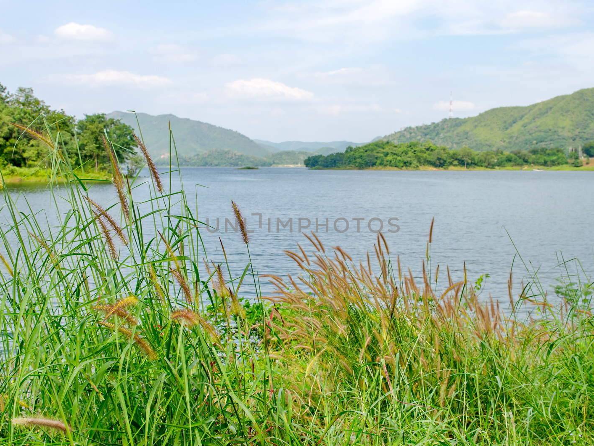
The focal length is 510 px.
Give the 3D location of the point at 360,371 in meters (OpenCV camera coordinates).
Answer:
(0.34, 0.79, 2.69)

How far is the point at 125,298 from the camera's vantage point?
1.45m

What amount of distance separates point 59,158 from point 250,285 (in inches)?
357

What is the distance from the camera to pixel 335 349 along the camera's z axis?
303cm

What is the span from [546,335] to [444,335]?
1608 mm

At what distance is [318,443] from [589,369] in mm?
1821

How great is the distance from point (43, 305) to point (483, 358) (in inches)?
88.3

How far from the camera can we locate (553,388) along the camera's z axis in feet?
9.65

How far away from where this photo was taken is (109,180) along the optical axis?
1.90 m

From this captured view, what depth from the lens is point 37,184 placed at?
60.9m

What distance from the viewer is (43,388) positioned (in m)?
2.13

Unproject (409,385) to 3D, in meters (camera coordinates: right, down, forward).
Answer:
(0.61, 0.88, 2.74)

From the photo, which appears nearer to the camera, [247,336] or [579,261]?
[247,336]

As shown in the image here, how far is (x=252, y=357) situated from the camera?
2.02 meters

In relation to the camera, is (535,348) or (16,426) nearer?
(16,426)

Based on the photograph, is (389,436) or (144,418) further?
(389,436)

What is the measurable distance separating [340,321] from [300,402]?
0.59 metres

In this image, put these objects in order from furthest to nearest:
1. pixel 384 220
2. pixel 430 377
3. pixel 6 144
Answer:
1. pixel 6 144
2. pixel 384 220
3. pixel 430 377

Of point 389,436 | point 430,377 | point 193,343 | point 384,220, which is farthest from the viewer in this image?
point 384,220

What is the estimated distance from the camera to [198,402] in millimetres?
2043

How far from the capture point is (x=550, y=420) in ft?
8.87

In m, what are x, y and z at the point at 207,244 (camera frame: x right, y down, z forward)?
(-2.94, 0.70, 16.70)

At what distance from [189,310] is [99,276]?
735mm
